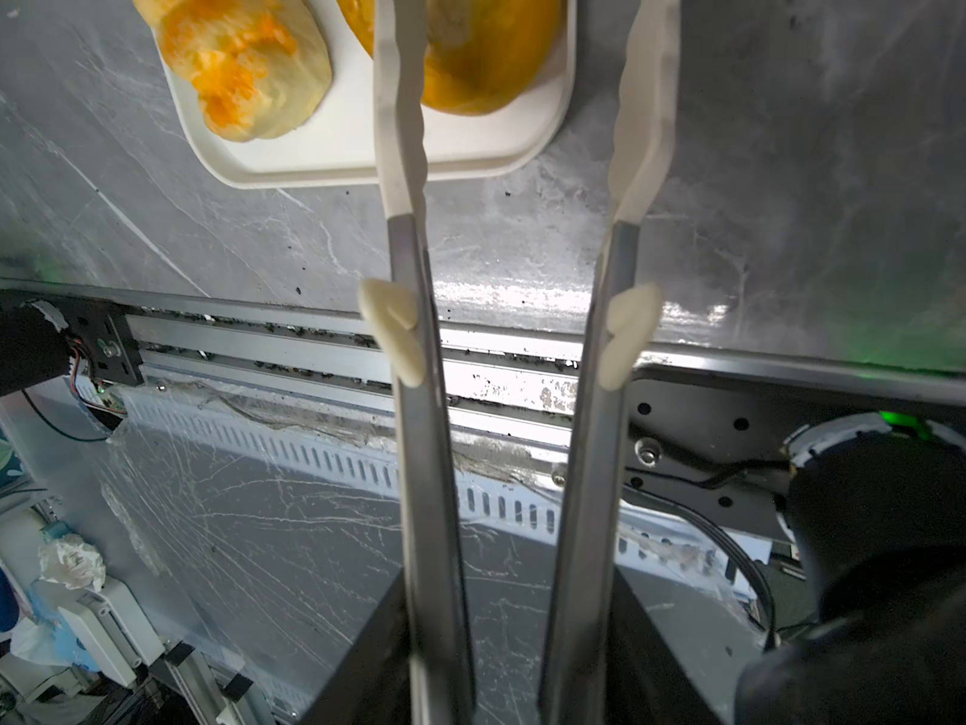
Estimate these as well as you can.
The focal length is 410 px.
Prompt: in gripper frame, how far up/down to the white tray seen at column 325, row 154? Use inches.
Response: 3.1in up.

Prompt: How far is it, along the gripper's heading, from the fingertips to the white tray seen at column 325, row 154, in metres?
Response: Around 0.171m.

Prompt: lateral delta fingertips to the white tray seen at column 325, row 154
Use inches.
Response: 3.6in to the left.

